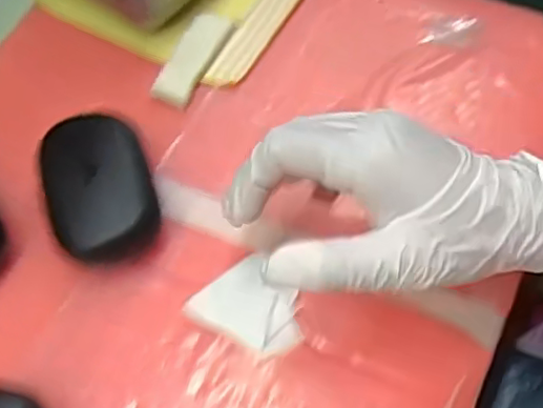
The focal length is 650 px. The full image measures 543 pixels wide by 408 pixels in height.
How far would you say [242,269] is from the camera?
0.334 m

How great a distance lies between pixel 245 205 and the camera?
0.928ft

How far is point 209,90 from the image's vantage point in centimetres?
40.0

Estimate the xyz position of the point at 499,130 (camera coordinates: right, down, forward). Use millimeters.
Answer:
(138, -44, 394)

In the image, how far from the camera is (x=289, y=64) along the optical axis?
16.13 inches

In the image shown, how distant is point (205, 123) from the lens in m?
0.391

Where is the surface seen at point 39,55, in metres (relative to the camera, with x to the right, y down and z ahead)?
(-0.144, -0.092, 0.409)

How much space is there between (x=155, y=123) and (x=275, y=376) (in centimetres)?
16.6

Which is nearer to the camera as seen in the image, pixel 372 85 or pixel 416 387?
pixel 416 387

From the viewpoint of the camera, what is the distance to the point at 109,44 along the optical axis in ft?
1.364

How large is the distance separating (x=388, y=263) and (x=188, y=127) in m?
0.179

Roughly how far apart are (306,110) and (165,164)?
0.300ft

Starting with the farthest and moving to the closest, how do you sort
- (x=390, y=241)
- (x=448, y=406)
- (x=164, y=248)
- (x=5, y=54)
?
1. (x=5, y=54)
2. (x=164, y=248)
3. (x=448, y=406)
4. (x=390, y=241)

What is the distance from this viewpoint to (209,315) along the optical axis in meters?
0.326

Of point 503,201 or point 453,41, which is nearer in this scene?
point 503,201

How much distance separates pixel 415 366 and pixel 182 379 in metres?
0.114

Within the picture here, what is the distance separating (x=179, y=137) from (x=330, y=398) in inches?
6.72

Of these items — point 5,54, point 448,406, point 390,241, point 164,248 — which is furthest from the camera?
point 5,54

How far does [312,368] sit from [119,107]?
0.639 ft

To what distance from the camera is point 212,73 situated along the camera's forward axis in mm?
403

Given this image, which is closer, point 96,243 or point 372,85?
point 96,243

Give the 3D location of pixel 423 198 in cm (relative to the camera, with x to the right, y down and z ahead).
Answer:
(6.1, -0.2, 26.1)

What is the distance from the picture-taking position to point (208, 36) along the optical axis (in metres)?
0.417
